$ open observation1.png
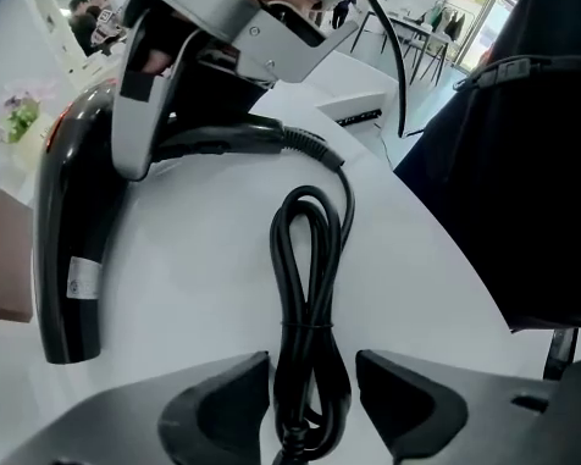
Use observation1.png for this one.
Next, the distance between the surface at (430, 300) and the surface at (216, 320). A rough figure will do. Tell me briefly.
Around 16 cm, point to point.

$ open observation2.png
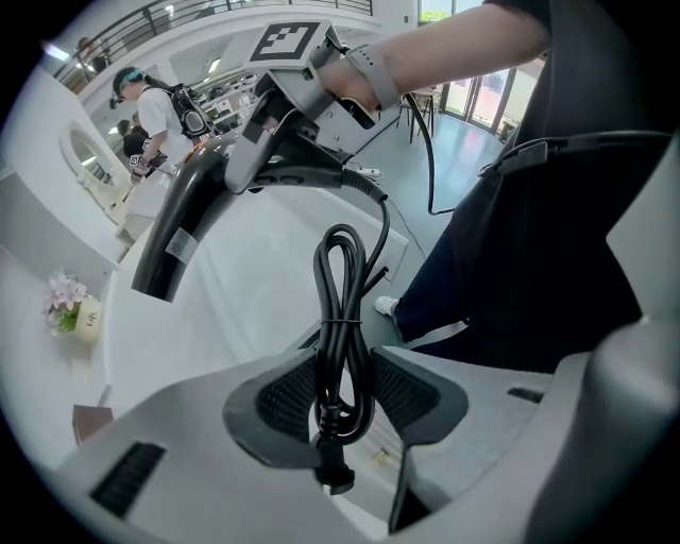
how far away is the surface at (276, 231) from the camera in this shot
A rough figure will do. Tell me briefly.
Maybe 39 cm.

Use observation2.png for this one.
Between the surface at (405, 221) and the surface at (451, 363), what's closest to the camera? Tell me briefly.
That would be the surface at (451, 363).

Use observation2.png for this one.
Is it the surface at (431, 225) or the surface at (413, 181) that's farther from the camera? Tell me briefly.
the surface at (413, 181)

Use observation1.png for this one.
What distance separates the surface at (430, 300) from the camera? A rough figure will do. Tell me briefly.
11 cm, roughly.

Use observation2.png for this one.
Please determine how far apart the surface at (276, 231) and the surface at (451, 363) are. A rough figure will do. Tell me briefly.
approx 43 cm

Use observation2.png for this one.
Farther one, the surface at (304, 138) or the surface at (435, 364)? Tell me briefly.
The surface at (304, 138) is more distant.

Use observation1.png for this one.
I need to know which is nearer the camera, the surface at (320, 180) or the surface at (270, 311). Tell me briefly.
Pretty sure it's the surface at (270, 311).

